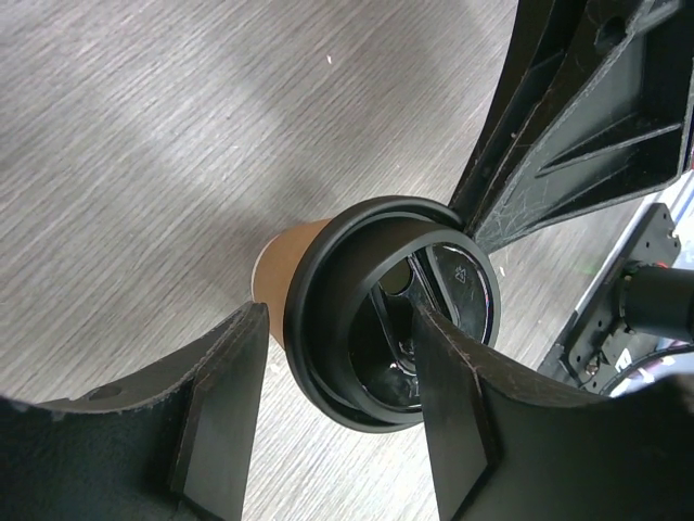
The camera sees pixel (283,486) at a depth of 246 mm.
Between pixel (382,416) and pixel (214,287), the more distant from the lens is pixel (214,287).
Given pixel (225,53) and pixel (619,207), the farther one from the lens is pixel (619,207).
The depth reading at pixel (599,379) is 386 mm.
